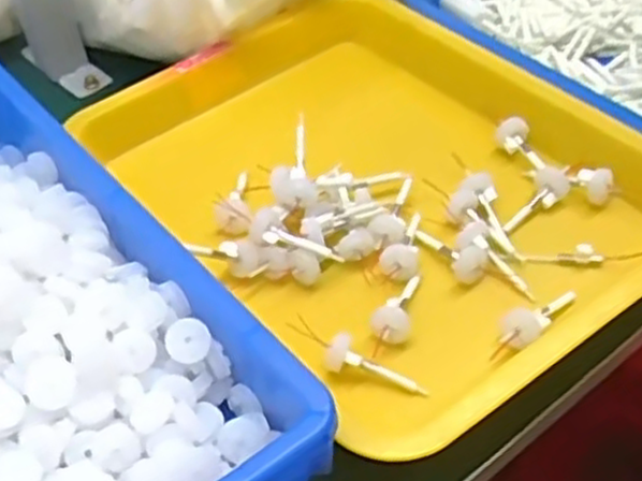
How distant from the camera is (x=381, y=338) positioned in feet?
1.348

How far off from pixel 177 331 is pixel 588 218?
255 mm

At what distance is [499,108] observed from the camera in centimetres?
53.4

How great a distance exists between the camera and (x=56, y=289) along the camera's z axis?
0.389 meters

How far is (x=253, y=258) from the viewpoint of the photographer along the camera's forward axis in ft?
1.474

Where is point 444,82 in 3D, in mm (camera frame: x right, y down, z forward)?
(81, -102, 560)

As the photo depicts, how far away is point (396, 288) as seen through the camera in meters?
0.441

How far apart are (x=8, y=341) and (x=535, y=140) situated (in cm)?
33.4

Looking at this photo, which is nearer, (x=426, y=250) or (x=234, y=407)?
(x=234, y=407)

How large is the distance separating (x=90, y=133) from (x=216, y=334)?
0.210m

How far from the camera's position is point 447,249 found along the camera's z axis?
1.489 feet

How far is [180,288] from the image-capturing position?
1.288ft

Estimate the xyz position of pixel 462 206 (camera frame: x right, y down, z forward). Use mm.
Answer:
(81, -17, 475)

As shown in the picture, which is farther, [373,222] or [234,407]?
[373,222]

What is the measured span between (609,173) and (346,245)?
155 mm

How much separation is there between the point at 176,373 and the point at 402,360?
117 millimetres

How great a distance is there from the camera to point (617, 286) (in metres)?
0.430

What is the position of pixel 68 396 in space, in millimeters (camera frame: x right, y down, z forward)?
(-115, 71, 354)

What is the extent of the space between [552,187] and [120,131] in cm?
27.1

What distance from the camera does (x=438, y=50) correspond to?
567 millimetres
